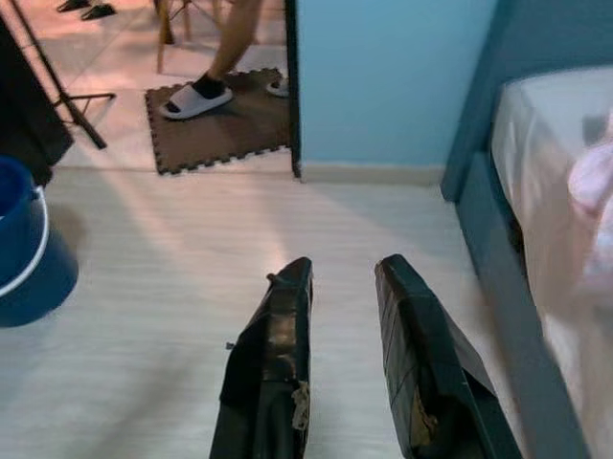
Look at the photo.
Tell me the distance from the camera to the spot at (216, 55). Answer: 1.300 metres
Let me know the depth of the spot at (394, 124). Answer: 1.001 metres
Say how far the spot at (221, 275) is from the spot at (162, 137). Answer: 0.645 metres
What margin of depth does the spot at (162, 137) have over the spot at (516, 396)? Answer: 0.628 metres
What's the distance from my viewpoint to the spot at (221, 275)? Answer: 0.943 metres
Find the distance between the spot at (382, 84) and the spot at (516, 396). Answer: 0.712 metres
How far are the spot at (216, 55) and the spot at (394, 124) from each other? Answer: 0.678 metres
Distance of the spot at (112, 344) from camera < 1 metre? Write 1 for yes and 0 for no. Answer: 1
